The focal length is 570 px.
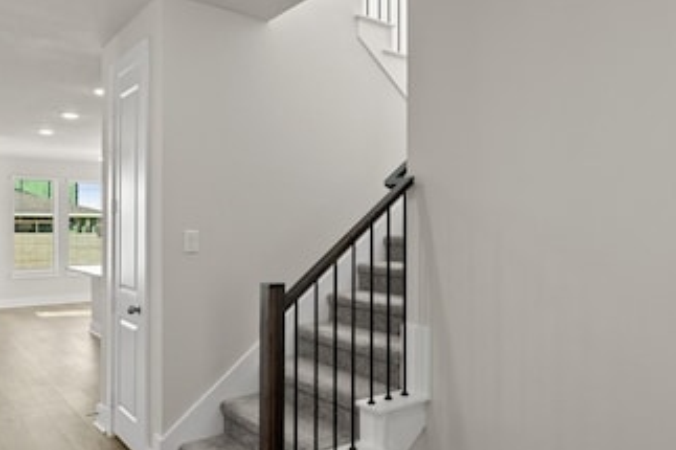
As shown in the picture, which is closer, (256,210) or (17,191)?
(256,210)

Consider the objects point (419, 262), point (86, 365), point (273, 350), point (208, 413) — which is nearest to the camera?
point (273, 350)

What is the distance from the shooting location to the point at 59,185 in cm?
1024

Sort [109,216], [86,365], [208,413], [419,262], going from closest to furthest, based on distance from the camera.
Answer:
1. [419,262]
2. [208,413]
3. [109,216]
4. [86,365]

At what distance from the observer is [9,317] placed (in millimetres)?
8738

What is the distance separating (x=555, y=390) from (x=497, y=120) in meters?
1.11

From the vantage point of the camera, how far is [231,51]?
132 inches

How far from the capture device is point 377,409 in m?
2.45

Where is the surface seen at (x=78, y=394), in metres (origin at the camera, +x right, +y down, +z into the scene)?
(-2.08, 1.38, 4.76)

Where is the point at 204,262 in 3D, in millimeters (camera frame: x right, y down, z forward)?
(-726, 215, 3224)

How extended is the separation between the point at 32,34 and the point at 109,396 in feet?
7.83

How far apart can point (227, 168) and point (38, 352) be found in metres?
4.34

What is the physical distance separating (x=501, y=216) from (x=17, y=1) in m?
2.86

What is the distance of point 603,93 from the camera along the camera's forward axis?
196 cm

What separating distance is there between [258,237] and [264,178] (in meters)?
0.35

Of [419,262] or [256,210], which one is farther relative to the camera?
[256,210]

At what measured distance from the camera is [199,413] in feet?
10.4

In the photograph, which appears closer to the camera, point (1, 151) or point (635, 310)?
point (635, 310)

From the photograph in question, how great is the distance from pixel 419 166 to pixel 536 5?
0.87 m

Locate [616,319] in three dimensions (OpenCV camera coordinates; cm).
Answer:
(97, 33, 190)

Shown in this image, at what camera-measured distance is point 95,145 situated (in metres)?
8.80

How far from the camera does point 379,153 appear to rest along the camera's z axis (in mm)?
3912

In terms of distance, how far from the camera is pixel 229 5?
3.26 meters
